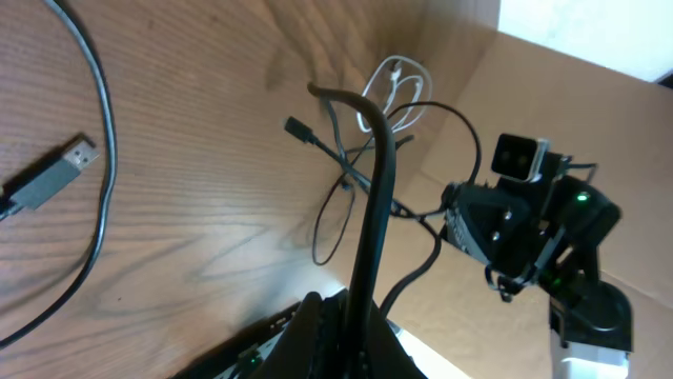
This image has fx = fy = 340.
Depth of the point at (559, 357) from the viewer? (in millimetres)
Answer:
347
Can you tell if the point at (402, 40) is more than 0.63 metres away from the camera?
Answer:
Nope
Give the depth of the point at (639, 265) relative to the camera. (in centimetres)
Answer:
77.7
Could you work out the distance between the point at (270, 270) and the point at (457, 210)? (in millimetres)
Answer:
288
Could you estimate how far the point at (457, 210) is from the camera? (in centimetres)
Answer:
27.1
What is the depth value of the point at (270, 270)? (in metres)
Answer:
0.469
